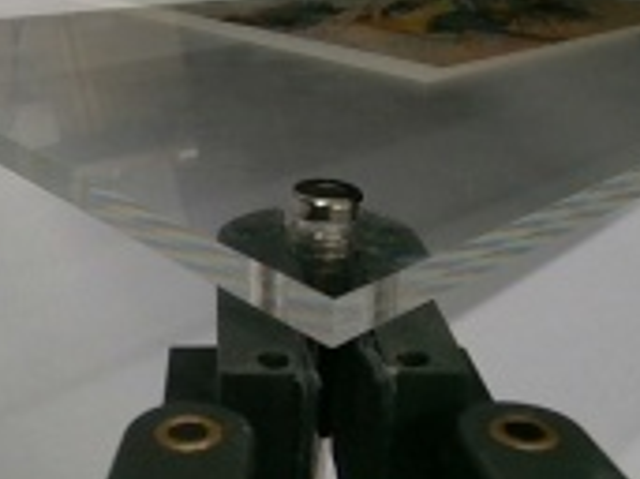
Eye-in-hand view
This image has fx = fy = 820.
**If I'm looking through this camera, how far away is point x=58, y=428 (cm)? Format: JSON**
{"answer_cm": 15.3}

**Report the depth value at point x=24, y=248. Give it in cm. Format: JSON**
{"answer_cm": 18.7}

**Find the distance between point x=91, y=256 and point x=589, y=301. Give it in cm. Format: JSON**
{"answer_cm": 14.7}

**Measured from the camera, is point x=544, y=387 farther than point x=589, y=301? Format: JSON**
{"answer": false}

